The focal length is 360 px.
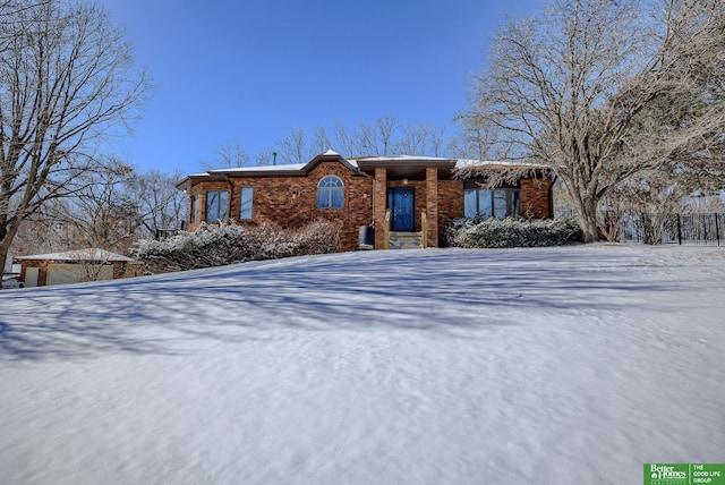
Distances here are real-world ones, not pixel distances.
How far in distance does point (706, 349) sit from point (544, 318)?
3.19ft

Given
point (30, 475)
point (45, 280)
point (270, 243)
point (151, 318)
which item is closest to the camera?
point (30, 475)

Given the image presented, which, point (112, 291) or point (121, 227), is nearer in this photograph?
point (112, 291)

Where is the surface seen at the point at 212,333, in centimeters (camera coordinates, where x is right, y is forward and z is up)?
(-125, 297, -76)

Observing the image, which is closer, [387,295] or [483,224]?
[387,295]

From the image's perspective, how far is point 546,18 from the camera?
12.4 meters

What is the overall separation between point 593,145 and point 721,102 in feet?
10.7

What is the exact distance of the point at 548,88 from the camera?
12.7m

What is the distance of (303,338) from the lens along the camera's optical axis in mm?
2787

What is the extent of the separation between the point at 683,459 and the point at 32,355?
4033mm

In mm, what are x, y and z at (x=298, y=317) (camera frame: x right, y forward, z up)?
(-594, 3299, -699)

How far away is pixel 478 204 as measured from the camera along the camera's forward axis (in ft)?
52.4

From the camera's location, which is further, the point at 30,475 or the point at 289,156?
the point at 289,156

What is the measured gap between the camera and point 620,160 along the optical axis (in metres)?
11.6

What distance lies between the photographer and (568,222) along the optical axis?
539 inches

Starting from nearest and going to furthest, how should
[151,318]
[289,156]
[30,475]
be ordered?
[30,475] → [151,318] → [289,156]

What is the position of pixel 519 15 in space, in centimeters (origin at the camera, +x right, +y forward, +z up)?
(563, 1275, 815)

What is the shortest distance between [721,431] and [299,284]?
4124 mm

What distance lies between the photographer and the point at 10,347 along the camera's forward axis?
292cm

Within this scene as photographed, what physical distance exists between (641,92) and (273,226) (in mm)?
13296

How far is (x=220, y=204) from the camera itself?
56.5 ft

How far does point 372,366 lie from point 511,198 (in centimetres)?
1544

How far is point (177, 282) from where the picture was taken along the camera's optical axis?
19.2ft
